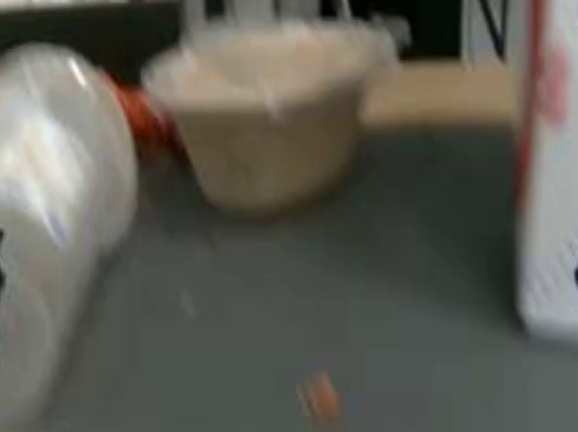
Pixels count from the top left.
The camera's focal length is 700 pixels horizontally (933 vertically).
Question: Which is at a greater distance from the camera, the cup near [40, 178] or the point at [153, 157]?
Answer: point at [153, 157]

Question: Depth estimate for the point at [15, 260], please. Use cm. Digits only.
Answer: 25.3

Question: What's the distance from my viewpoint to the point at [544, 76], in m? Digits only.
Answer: 0.273

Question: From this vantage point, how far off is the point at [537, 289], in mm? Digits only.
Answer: 292

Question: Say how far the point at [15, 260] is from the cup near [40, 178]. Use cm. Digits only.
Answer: 3.6

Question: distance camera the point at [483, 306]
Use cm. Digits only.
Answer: 31.8

